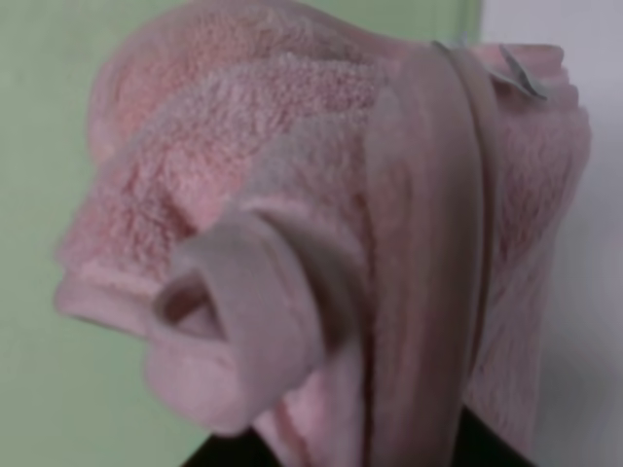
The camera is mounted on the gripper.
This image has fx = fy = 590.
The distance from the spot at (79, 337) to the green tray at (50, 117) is 0.094 metres.
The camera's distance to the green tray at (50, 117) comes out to 0.246 metres.
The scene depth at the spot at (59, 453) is 0.267 metres.
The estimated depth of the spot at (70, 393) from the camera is 0.264 metres.
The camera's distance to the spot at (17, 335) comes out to 0.258 metres.
